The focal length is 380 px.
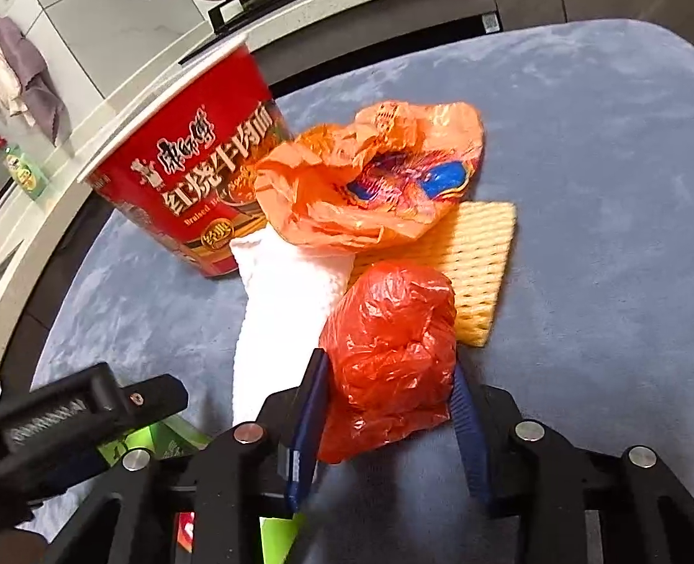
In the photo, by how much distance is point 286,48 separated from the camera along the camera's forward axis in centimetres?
59.6

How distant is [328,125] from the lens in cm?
20.3

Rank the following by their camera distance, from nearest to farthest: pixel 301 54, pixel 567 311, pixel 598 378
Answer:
pixel 598 378
pixel 567 311
pixel 301 54

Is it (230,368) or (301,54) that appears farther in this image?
(301,54)

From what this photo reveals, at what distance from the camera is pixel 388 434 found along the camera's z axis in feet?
0.376

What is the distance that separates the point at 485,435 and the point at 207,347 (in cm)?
17.4

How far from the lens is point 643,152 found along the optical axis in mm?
155

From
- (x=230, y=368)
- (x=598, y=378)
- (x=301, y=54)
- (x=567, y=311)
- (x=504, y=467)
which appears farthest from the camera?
(x=301, y=54)

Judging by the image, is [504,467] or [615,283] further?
[615,283]

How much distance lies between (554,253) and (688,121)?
0.144 m

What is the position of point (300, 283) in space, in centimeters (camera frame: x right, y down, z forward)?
(-1.9, 0.1, 15.7)

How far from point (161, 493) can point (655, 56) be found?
38.5 centimetres

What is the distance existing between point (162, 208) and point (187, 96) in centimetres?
5.9

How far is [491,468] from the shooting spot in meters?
0.067

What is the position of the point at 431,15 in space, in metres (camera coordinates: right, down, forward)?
(0.130, -0.443, 0.519)

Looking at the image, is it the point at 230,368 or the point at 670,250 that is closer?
the point at 670,250

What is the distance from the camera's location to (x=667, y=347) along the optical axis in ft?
0.342

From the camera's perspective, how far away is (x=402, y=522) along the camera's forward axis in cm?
11.6

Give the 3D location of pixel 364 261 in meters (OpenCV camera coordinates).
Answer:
(0.007, -0.009, 0.166)

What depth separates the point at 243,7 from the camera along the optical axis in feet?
2.493

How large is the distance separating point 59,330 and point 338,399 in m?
0.386

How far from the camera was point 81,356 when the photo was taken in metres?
0.278

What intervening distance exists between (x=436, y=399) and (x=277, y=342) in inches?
2.65
